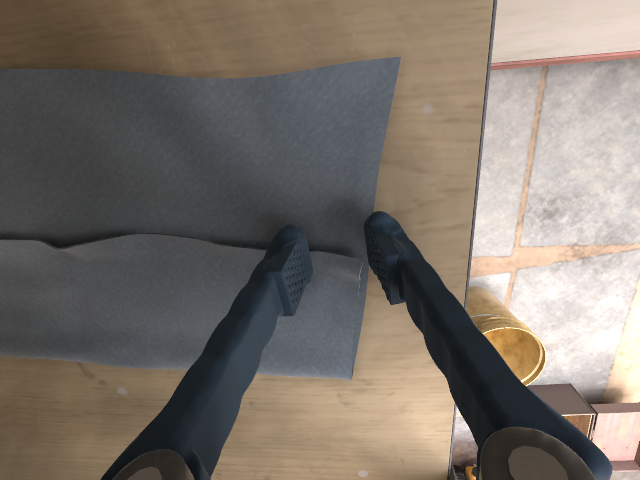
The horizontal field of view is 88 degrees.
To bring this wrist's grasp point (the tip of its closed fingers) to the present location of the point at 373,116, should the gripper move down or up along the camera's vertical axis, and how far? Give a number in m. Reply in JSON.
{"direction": "up", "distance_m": 0.069}

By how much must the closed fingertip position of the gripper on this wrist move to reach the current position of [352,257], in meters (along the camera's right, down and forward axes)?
(0.011, 0.007, 0.029)

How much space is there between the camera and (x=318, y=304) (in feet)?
0.716

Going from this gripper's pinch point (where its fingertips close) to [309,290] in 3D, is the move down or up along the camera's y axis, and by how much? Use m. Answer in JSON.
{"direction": "down", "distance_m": 0.029}

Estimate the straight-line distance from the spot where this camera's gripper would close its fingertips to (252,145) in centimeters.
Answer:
7.4

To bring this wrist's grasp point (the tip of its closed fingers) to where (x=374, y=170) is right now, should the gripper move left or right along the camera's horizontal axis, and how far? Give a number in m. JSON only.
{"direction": "right", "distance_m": 0.021}

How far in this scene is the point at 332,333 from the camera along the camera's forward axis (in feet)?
0.734

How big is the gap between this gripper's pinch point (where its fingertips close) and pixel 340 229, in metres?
0.026

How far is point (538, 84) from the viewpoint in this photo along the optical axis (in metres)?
1.064

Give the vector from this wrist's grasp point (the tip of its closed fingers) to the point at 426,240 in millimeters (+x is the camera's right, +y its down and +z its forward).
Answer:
(55, -3, 23)

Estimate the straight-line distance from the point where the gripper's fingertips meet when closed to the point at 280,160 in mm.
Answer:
59

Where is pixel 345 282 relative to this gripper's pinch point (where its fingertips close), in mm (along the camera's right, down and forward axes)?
(7, 23, 33)

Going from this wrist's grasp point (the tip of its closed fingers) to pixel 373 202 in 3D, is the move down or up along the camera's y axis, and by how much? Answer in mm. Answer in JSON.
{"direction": "up", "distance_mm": 25}

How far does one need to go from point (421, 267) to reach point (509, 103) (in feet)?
3.994

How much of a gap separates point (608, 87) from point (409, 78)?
4.279 feet

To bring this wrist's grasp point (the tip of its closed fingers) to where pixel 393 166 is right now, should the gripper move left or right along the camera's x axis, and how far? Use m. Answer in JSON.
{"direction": "right", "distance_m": 0.032}

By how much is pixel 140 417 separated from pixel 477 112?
328 millimetres

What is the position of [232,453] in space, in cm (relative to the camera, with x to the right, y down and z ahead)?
(-7.4, 18.0, 28.0)

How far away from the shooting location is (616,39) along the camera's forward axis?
2.209 ft

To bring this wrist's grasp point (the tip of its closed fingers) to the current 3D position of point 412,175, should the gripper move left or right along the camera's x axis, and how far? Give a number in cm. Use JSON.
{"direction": "right", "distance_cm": 4.3}
